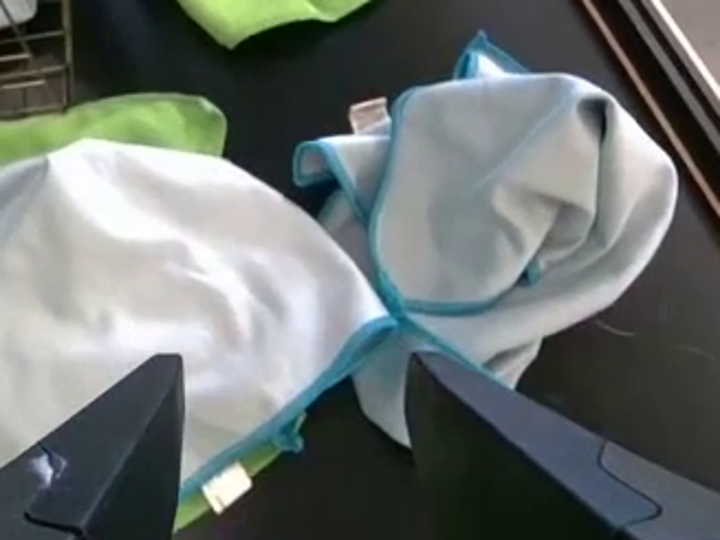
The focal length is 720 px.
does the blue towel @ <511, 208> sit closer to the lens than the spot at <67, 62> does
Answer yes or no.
Yes.
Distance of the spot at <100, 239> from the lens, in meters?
Roughly 0.32 meters.
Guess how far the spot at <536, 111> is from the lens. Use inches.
Roughly 13 inches.
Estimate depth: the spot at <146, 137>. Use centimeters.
Roughly 40 centimeters.
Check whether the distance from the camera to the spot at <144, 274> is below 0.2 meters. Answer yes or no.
No.
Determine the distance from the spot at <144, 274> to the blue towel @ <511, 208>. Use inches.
Roughly 7 inches.
